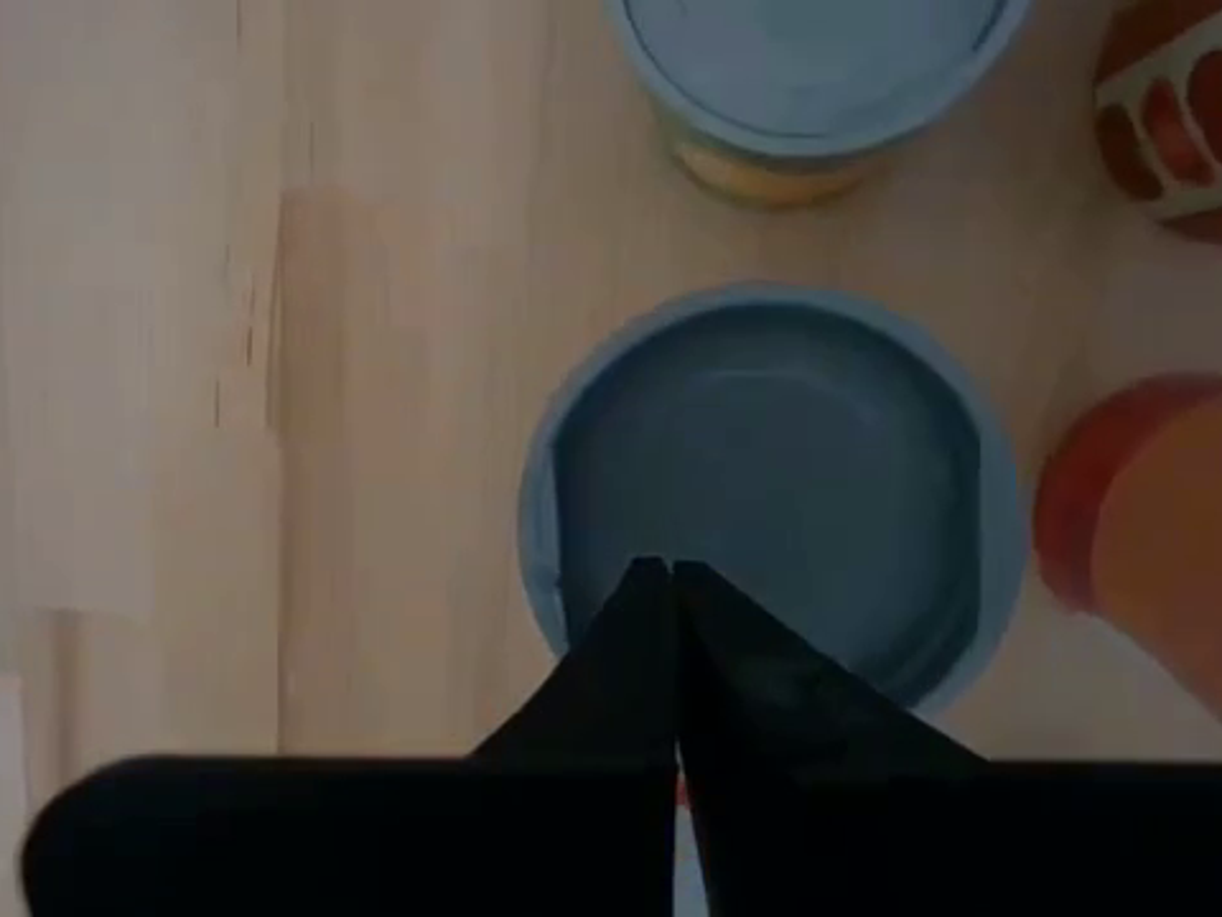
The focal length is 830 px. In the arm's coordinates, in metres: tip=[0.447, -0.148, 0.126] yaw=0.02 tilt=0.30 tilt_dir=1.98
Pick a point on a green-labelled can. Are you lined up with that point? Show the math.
Green-labelled can: pixel (815, 67)
Spot straight below the gripper: (700, 502)
Offset right in the picture ≈ 0.020 m
Offset up in the picture ≈ 0.081 m
Picture right, in the arm's axes = (cos(yaw), sin(yaw)) = (cos(0.02), sin(0.02)) = (1.000, 0.020)
Picture up, in the arm's axes = (-sin(yaw), cos(yaw)) = (-0.020, 1.000)
Move = offset right · picture right + offset up · picture up = 0.020 · (1.000, 0.020) + 0.081 · (-0.020, 1.000) = (0.018, 0.081) m
New position = tip + move = (0.447, -0.148) + (0.018, 0.081) = (0.465, -0.067) m
Length of the move = √(0.018² + 0.081²) = 0.083 m
Lined up (within 0.02 m)? 0.083 ≥ 0.02, so no
